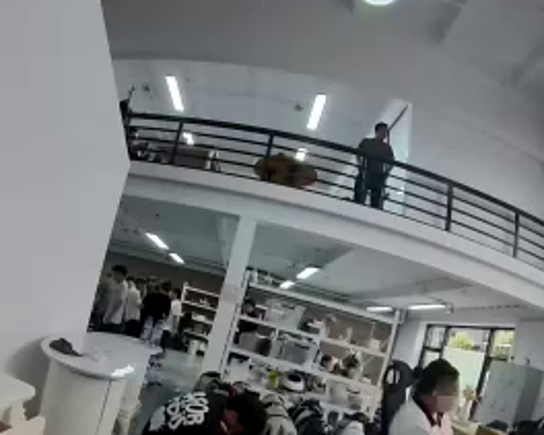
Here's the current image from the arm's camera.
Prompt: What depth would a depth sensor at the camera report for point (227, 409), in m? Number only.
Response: 1.60

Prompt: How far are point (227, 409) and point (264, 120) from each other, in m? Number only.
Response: 5.11

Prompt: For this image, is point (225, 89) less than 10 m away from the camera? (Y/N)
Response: Y

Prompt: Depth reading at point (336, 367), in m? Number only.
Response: 3.78

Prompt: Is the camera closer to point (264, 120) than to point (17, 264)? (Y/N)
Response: N

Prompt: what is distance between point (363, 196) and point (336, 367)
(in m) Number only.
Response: 2.20

